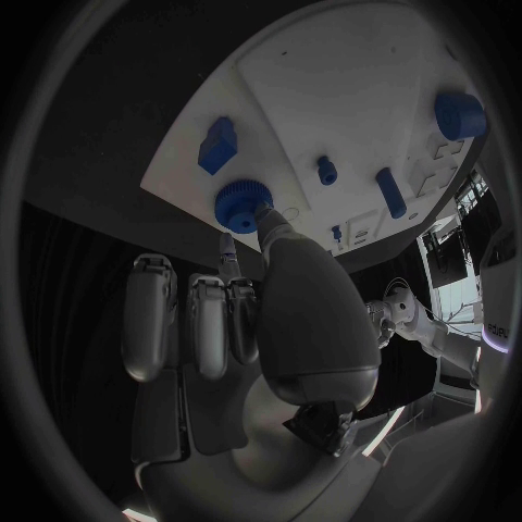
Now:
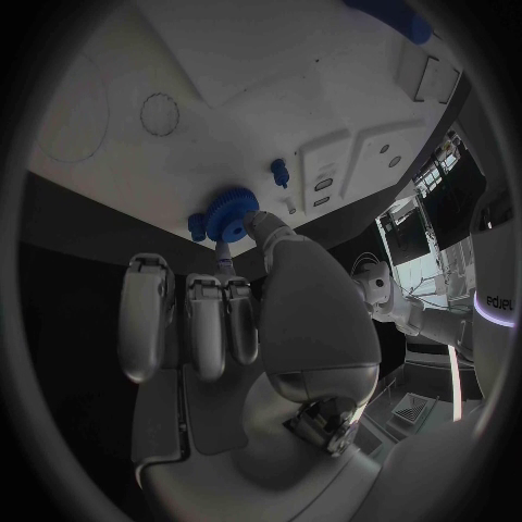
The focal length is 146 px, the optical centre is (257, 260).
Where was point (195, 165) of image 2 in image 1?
[296, 229]
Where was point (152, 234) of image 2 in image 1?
[252, 255]
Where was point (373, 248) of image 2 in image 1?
[412, 270]
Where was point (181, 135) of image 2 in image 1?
[295, 219]
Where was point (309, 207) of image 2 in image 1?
[351, 244]
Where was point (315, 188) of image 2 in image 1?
[356, 236]
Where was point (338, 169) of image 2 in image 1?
[371, 226]
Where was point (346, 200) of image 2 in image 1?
[378, 238]
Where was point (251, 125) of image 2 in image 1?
[327, 216]
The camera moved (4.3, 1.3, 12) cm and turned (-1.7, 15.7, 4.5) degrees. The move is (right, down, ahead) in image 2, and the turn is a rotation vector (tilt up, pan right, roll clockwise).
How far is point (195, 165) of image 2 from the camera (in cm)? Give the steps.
Same point in image 1: (296, 229)
Lens distortion: too large to triangulate
Estimated depth ≈ 9.7 cm
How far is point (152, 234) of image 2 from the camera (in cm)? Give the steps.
Same point in image 1: (252, 255)
Lens distortion: too large to triangulate
Estimated depth ≈ 15.4 cm
